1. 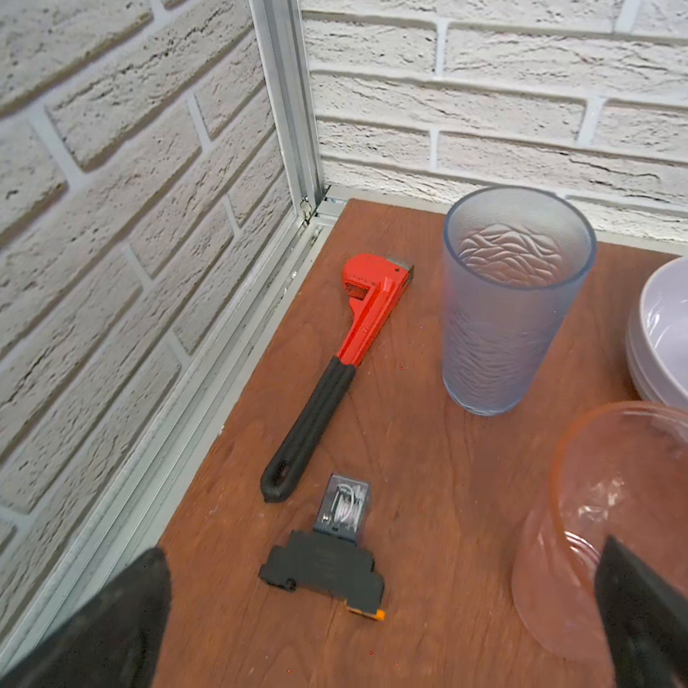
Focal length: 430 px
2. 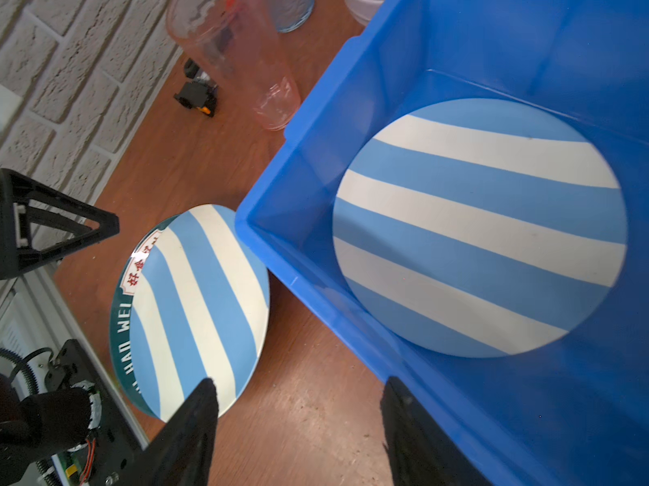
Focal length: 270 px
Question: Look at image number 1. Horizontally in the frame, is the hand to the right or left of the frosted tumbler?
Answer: left

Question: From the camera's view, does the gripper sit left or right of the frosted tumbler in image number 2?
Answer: right

